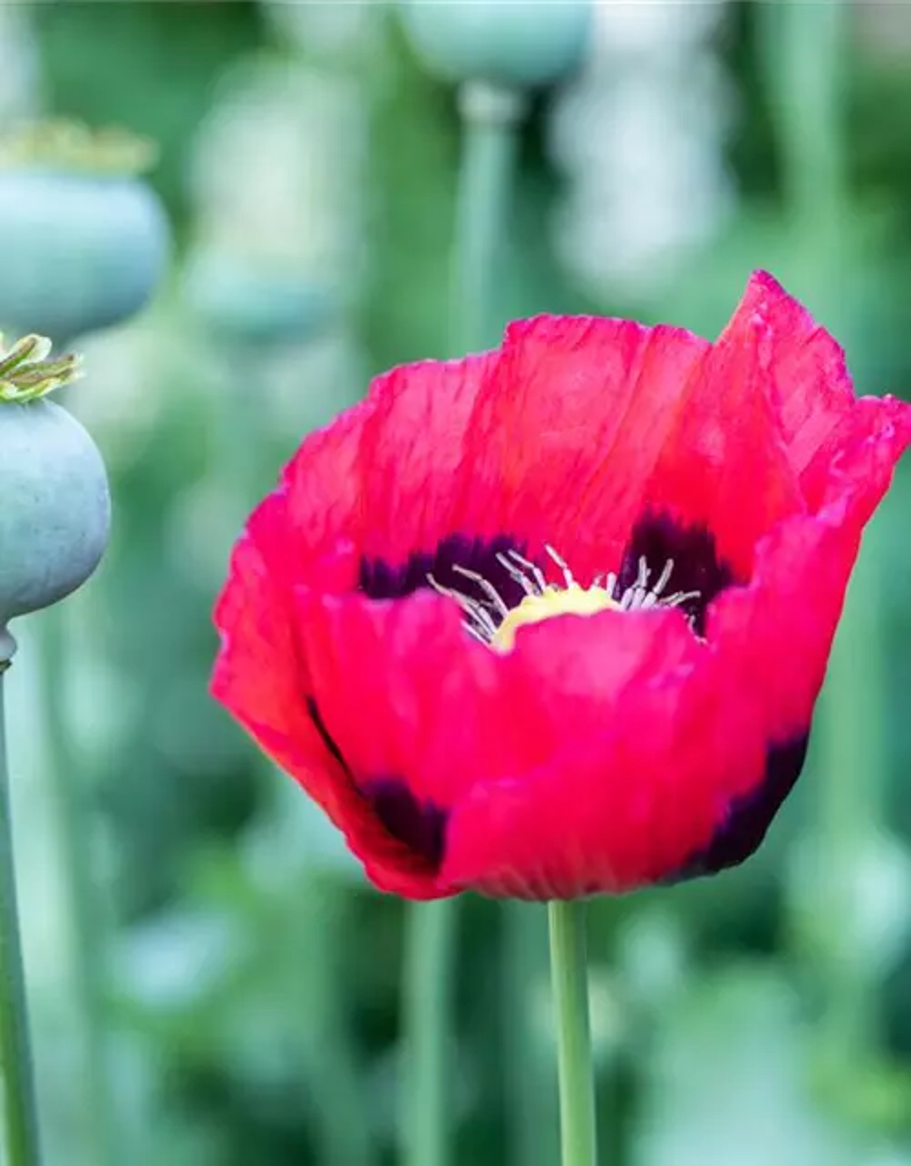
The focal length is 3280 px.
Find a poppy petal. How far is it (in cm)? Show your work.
Location: (578, 429)
Edge pixels: (531, 542), (625, 321)
Size in pixels = √((625 − 531)² + (542 − 321)²) = 240 px
Physical size ≈ 3.3 cm
Depth = focal length × physical size / size in pixels = 3280 × 3.3 / 240 = 45.1 cm
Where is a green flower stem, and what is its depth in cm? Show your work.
Location: (483, 210)
Edge pixels: (472, 348), (491, 86)
Size in pixels = √((491 − 472)² + (348 − 86)²) = 263 px
Physical size ≈ 4.7 cm
Depth = focal length × physical size / size in pixels = 3280 × 4.7 / 263 = 58.6 cm
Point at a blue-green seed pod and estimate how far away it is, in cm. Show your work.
Location: (255, 299)
Edge pixels: (184, 285), (330, 317)
Size in pixels = √((330 − 184)² + (317 − 285)²) = 149 px
Physical size ≈ 3.7 cm
Depth = focal length × physical size / size in pixels = 3280 × 3.7 / 149 = 81.4 cm
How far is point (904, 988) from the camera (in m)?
0.976
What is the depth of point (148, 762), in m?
1.044
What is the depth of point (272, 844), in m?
0.861
